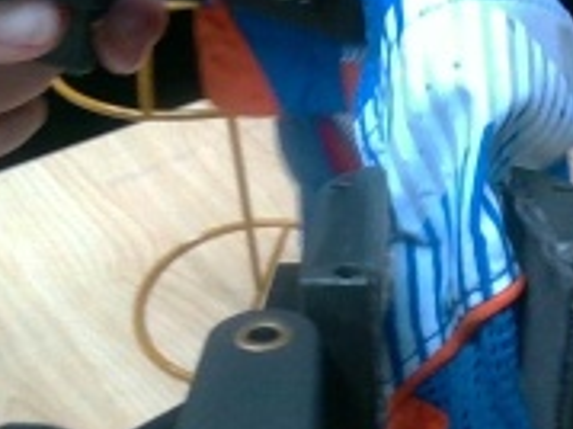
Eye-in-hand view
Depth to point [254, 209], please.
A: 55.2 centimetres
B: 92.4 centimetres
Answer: A
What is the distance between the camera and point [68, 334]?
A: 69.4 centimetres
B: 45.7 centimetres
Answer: B
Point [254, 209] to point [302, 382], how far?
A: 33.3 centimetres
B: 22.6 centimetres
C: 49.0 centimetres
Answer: C
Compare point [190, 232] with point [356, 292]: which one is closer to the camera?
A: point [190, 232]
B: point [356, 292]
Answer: B
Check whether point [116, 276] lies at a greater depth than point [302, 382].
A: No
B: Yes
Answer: B
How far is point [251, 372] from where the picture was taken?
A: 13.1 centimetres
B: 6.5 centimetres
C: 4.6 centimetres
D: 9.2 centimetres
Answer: B
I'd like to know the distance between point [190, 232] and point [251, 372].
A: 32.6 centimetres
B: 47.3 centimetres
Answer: B
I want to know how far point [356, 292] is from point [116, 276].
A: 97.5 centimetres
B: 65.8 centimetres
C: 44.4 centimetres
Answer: C
